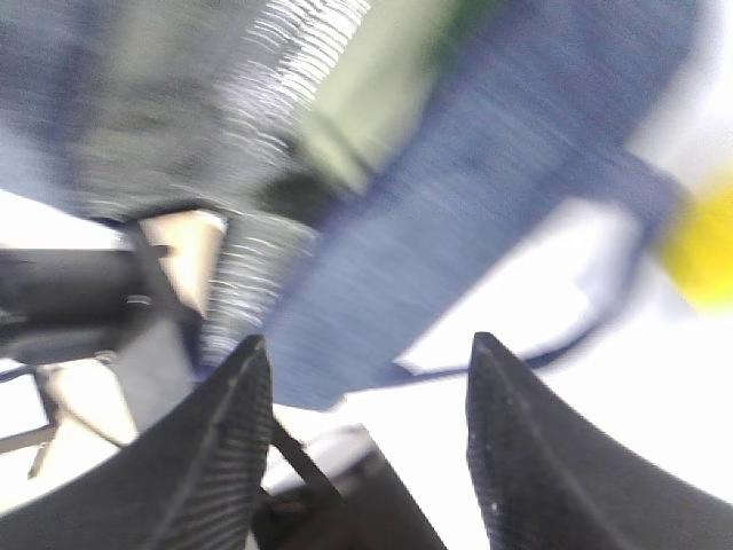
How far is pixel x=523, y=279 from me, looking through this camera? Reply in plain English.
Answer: The estimated depth of pixel x=523, y=279 from the camera is 29.7 centimeters.
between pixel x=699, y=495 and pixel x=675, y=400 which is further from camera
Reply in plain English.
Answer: Of pixel x=699, y=495 and pixel x=675, y=400, the camera is farther from pixel x=675, y=400.
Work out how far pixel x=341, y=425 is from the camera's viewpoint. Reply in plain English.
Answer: Along the camera's viewing axis, pixel x=341, y=425 is 38.1 centimeters out.
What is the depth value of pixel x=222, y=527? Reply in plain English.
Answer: The depth of pixel x=222, y=527 is 8.3 centimeters.
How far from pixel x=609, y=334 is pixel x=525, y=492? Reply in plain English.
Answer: Pixel x=609, y=334 lies at a distance from pixel x=525, y=492 of about 20.8 centimeters.
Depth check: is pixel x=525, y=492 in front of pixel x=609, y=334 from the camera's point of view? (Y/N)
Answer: Y
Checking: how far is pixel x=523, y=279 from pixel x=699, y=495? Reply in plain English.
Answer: Going straight from pixel x=523, y=279 to pixel x=699, y=495 covers 23.6 centimeters.
